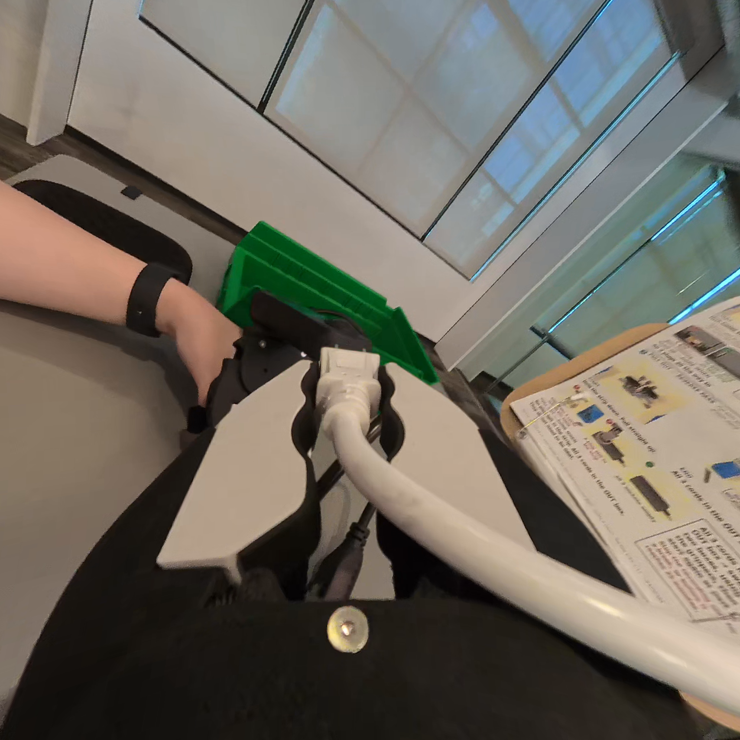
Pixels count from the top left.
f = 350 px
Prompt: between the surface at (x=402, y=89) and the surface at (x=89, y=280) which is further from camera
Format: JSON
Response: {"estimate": "surface at (x=402, y=89)"}

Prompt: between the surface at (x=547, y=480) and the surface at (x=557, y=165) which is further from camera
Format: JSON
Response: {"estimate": "surface at (x=557, y=165)"}

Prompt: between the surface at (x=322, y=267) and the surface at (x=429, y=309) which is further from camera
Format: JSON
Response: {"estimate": "surface at (x=429, y=309)"}

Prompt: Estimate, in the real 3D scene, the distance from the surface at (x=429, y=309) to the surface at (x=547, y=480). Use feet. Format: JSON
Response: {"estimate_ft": 11}

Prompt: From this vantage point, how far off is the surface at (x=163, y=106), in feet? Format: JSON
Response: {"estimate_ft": 7}

